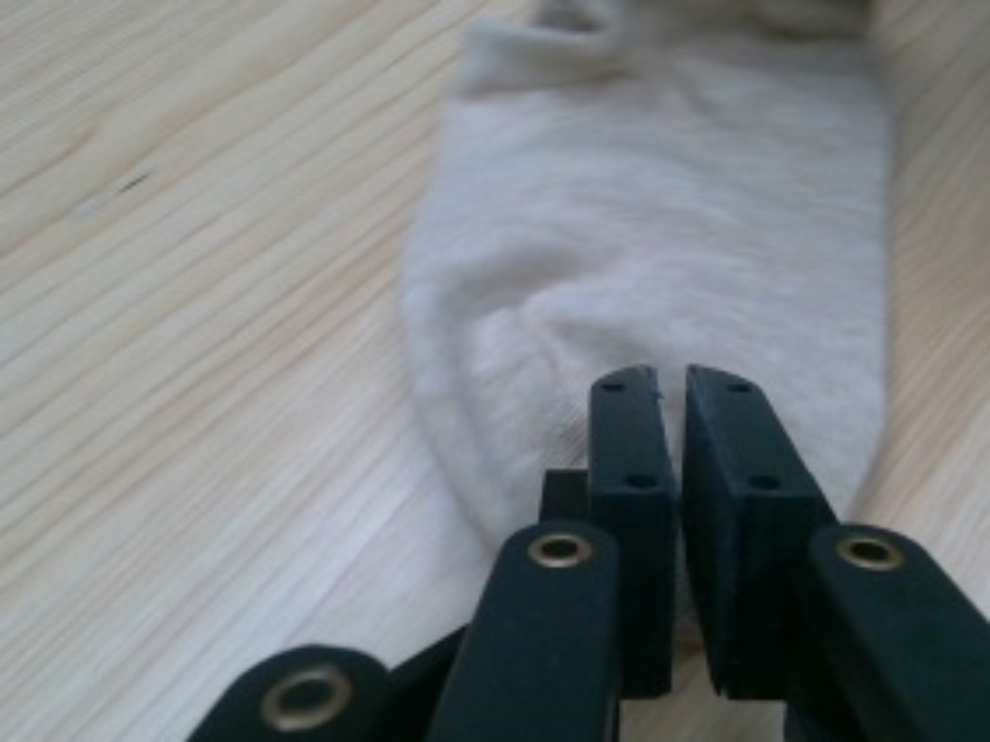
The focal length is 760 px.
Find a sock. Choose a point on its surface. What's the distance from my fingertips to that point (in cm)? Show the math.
Where the fingertips would meet: pixel (659, 439), depth ~ 11.4 cm
Sock: pixel (652, 222), depth ~ 12.4 cm
Ahead = object depth - fingertip depth = 12.4 - 11.4 = 1.0 cm
Right of the fingertips ~ 0.0 cm
Down from the fingertips ~ -3.5 cm
Distance = sqrt(ahead**2 + right**2 + down**2) = sqrt(1.0**2 + 0.0**2 + (-3.5)**2) = 3.6 cm
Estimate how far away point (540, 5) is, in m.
0.165
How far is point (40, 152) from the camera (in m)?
0.161
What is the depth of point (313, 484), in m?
0.121
